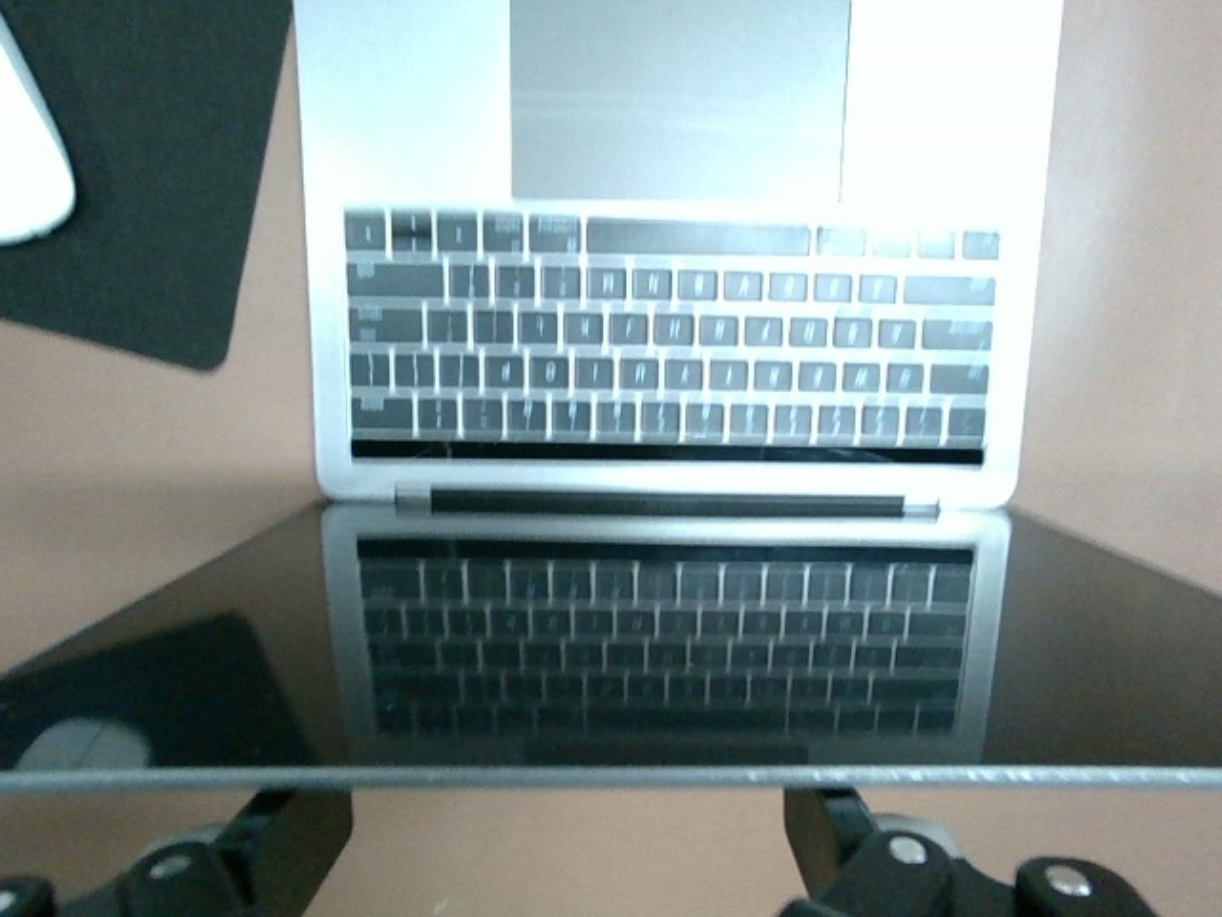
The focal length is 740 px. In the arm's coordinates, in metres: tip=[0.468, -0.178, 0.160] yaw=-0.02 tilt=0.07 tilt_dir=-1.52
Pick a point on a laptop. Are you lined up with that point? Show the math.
Laptop: at (680, 256)
Spot straight below the gripper: (591, 548)
Gap right in the image ≈ 0.039 m
Gap up in the image ≈ 0.123 m
Image right, in the arm's axes = (cos(yaw), sin(yaw)) = (cos(-0.02), sin(-0.02)) = (1.000, -0.020)
Image up, in the arm's axes = (-sin(yaw), cos(yaw)) = (0.020, 1.000)
Move = gap right × image right + gap up × image up = 0.039 × (1.000, -0.020) + 0.123 × (0.020, 1.000) = (0.041, 0.122) m
Goal = tip + move = (0.468, -0.178) + (0.041, 0.122) = (0.509, -0.056) m
Distance to move = √(0.041² + 0.122²) = 0.129 m
Lined up (within 0.02 m)? 0.129 ≥ 0.02, so no
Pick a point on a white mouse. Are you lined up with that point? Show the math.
White mouse: at (35, 170)
Spot straight below the gripper: (591, 548)
Gap right in the image ≈ -0.216 m
Gap up in the image ≈ 0.159 m
Image right, in the arm's axes = (cos(yaw), sin(yaw)) = (cos(-0.02), sin(-0.02)) = (1.000, -0.020)
Image up, in the arm's axes = (-sin(yaw), cos(yaw)) = (0.020, 1.000)
Move = gap right × image right + gap up × image up = -0.216 × (1.000, -0.020) + 0.159 × (0.020, 1.000) = (-0.213, 0.163) m
Goal = tip + move = (0.468, -0.178) + (-0.213, 0.163) = (0.255, -0.015) m
Distance to move = √((-0.213)² + 0.163²) = 0.268 m
Lined up (within 0.02 m)? 0.268 ≥ 0.02, so no
